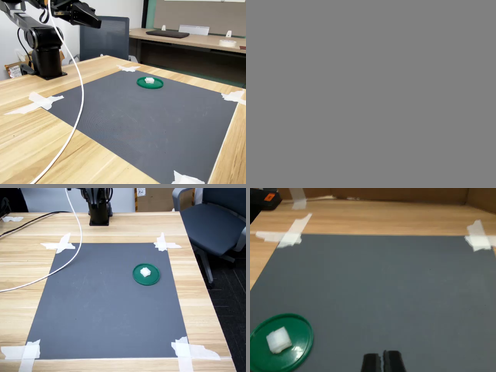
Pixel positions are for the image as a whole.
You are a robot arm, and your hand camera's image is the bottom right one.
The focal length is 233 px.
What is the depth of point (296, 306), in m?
0.35
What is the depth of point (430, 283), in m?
0.37
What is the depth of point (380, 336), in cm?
30.8
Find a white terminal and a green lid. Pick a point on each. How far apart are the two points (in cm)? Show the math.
White terminal: pixel (279, 340), depth: about 29.3 cm
Green lid: pixel (298, 349), depth: about 29.7 cm
Gap across the image: about 2.6 cm
Depth gap = 29.7 - 29.3 = 0.4 cm
Straight-line distance = sqrt(gap across the image^2 + depth gap^2) = sqrt(2.6^2 + 0.4^2) = 2.6 cm
